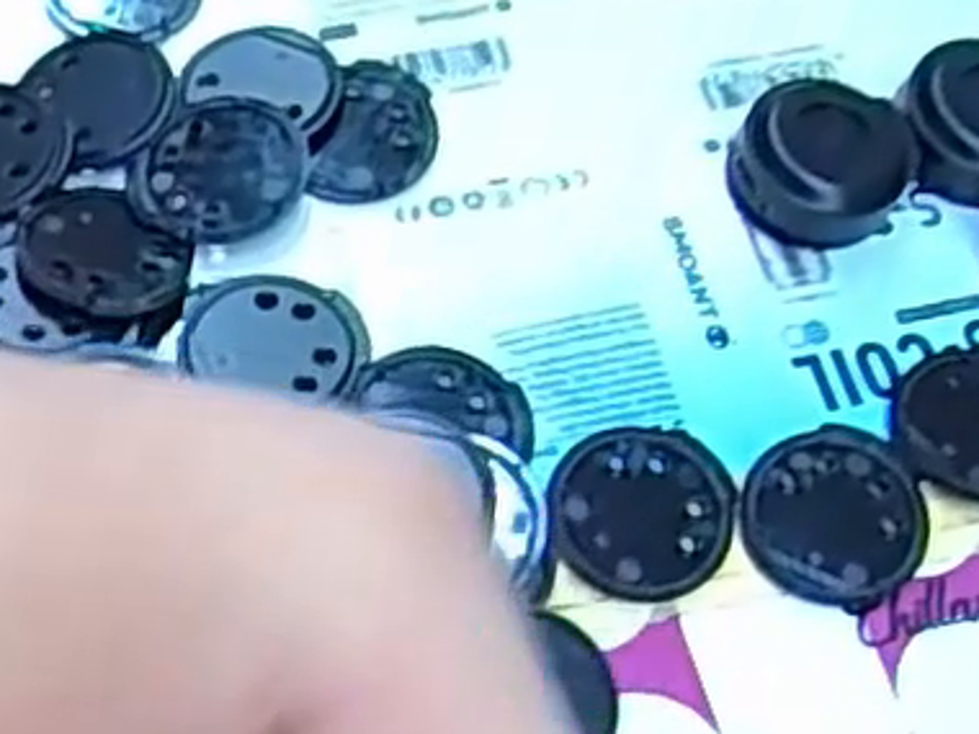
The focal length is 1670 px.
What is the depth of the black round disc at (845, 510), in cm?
27.0
